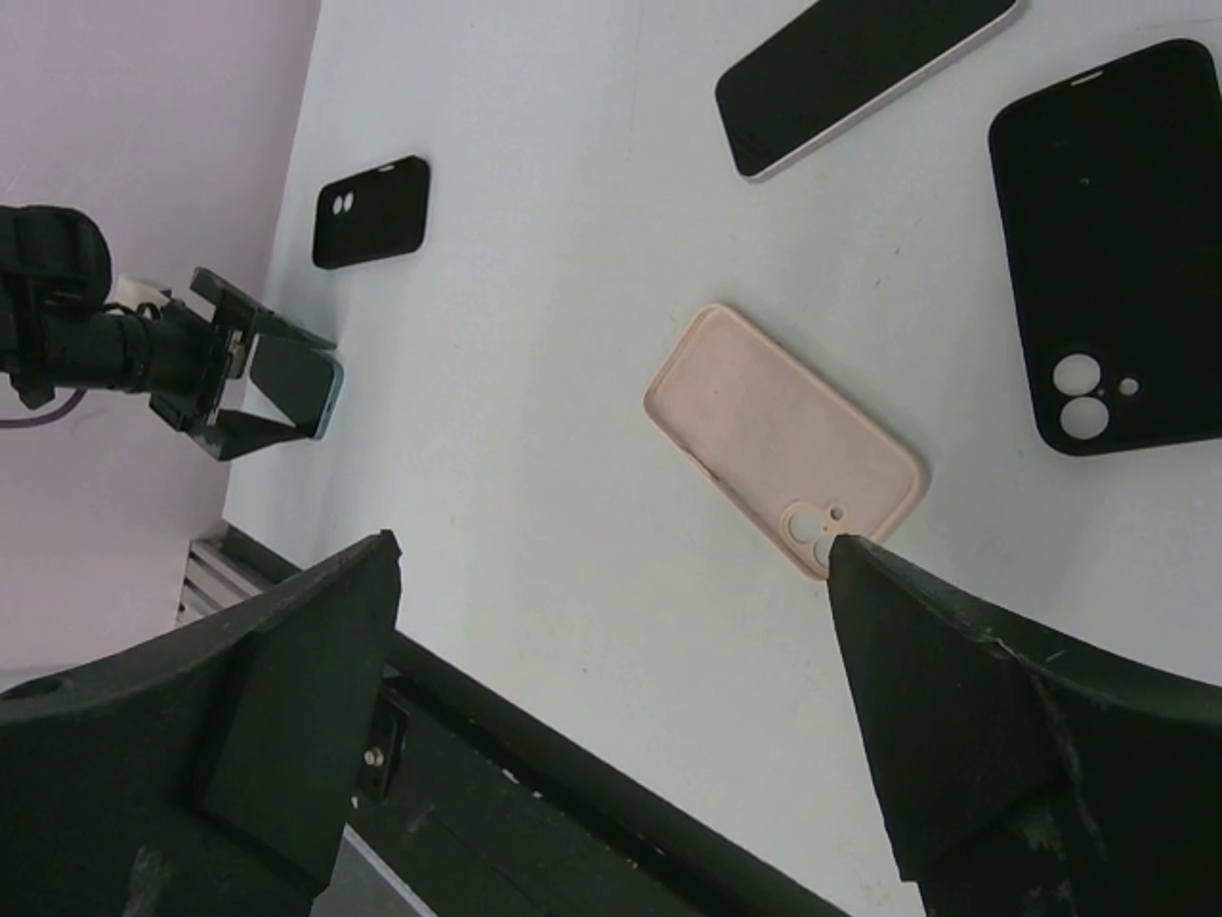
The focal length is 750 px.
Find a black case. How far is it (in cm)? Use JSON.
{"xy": [1104, 157], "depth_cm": 29.1}
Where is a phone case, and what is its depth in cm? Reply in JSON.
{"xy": [795, 457], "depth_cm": 36.7}
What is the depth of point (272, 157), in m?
0.761
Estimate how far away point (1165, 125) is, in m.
0.278
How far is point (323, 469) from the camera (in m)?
0.643
